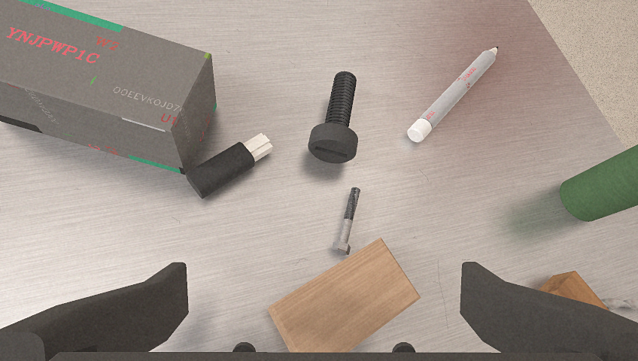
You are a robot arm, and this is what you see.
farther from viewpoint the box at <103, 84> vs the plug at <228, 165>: The plug
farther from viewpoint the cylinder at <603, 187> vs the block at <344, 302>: The cylinder
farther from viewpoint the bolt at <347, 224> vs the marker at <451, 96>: The marker
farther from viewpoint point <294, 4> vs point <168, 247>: Point <294, 4>
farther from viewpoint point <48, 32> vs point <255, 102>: Point <255, 102>
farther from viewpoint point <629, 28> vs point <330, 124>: Point <629, 28>
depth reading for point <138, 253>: 18.6 centimeters
